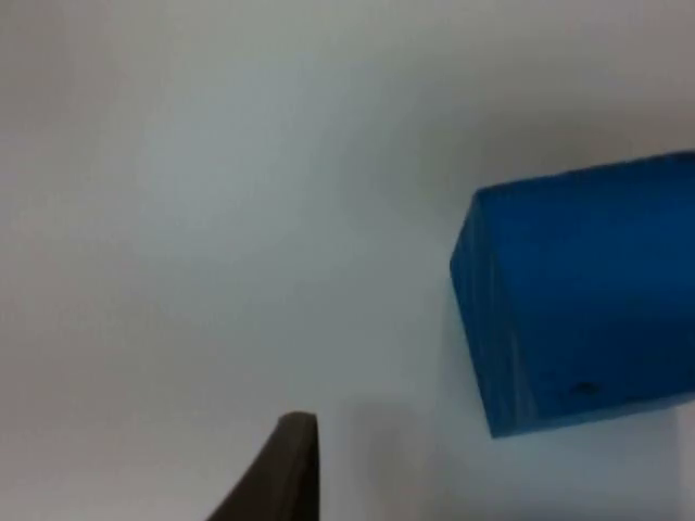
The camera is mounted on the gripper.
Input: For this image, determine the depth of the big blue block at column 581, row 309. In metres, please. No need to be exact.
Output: 0.12
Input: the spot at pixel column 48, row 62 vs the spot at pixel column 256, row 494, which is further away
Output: spot at pixel column 48, row 62
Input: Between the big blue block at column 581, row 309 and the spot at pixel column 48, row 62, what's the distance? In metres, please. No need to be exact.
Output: 0.17
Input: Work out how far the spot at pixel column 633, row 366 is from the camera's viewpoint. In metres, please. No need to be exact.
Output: 0.12
